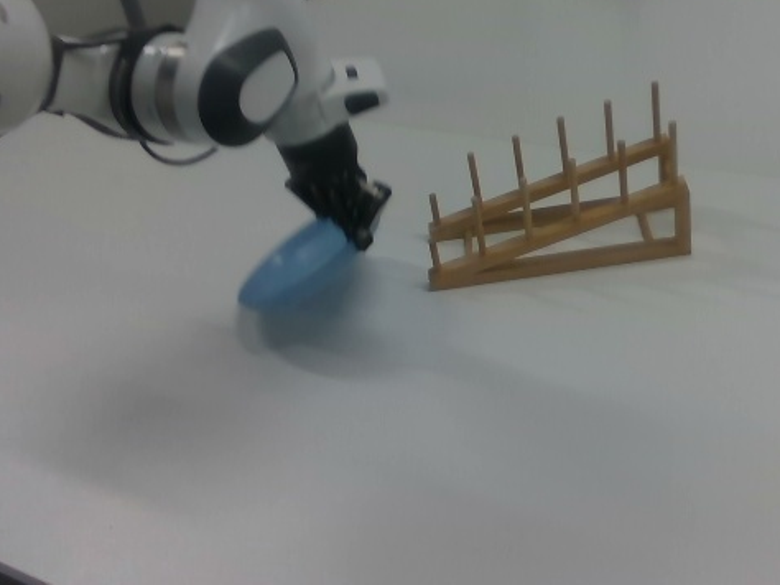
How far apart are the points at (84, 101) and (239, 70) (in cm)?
13.7
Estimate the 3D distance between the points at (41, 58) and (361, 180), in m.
0.403
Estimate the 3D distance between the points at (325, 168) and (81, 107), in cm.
23.3
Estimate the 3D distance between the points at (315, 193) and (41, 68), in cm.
40.6
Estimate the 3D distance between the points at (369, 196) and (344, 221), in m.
0.060
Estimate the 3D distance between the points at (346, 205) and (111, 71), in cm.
27.8
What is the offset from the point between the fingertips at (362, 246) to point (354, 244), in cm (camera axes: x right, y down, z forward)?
-0.8, -0.2, -1.1
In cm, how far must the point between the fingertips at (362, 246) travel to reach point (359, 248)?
1.7
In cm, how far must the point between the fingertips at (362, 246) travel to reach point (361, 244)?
1.7
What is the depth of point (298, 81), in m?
0.903
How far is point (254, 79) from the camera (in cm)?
82.2
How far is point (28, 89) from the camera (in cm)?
63.6
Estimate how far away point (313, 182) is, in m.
0.980
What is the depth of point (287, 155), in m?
0.966
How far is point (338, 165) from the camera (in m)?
0.976
